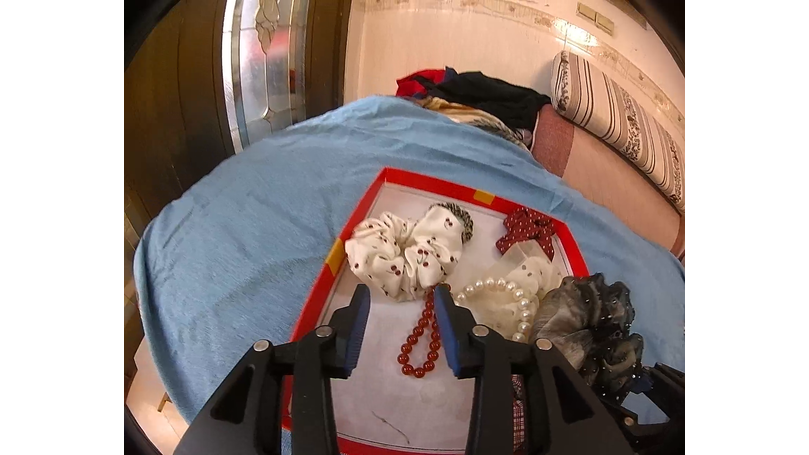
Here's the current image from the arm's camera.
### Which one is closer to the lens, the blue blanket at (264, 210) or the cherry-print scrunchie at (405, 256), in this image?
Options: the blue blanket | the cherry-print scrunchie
the cherry-print scrunchie

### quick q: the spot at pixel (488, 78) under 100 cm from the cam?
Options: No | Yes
Yes

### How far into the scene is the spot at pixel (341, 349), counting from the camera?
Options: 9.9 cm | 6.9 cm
6.9 cm

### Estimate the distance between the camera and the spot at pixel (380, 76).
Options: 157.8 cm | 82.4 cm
82.4 cm

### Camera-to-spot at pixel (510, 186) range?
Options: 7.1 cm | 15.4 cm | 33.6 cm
33.6 cm

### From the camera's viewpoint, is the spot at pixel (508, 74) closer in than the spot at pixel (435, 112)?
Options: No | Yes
No

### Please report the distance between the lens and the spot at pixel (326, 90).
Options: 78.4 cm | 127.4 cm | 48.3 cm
78.4 cm

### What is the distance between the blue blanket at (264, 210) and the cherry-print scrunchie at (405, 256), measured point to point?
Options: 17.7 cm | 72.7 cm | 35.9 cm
17.7 cm

